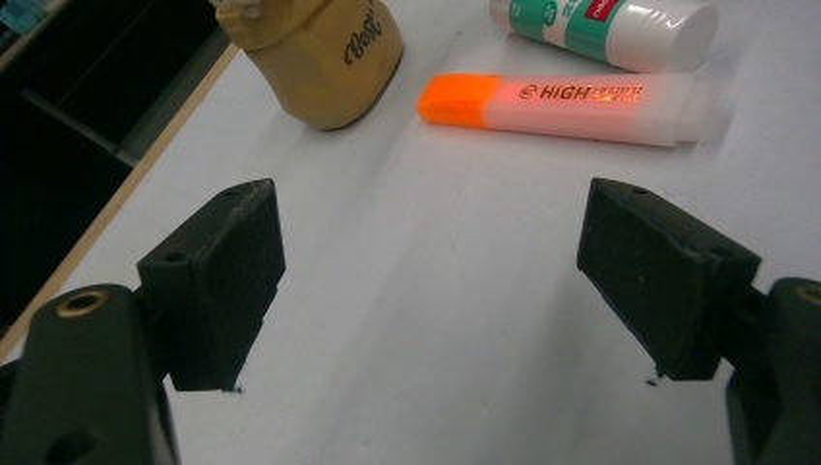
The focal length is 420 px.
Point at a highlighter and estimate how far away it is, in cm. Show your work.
Location: (566, 107)
Edges: (419, 112), (711, 108)
Span in the image = √((711 − 419)² + (112 − 108)²) = 292 px
Real span ≈ 11.7 cm
Depth = focal length × real span / span in the image = 420 × 11.7 / 292 = 16.8 cm
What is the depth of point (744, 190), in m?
0.126
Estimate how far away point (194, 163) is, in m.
0.328
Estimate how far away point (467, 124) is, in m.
0.193
